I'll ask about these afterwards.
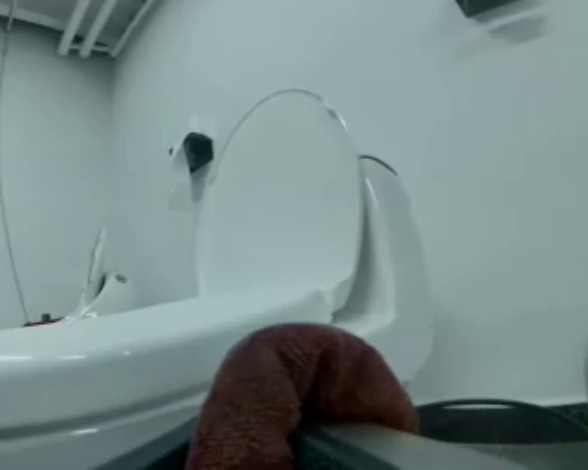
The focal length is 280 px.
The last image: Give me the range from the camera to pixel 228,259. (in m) 0.496 meters.
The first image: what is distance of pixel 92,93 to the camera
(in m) 1.819 meters.
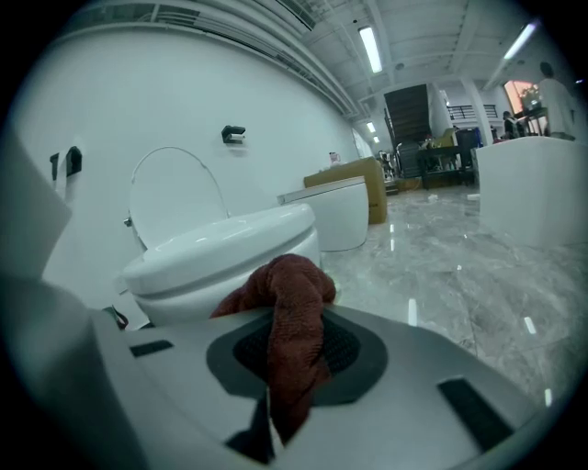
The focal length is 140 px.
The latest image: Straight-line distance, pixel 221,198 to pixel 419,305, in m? 0.875 meters.
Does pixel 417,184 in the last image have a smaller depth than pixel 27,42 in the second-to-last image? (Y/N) N.
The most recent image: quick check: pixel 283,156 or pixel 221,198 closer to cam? Pixel 221,198.
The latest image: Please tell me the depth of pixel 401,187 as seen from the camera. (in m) 2.887 meters.
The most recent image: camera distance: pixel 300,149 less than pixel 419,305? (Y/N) N.
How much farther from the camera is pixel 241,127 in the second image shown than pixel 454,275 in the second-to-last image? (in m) 0.267 meters.
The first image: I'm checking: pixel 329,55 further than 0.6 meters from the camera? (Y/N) Y.
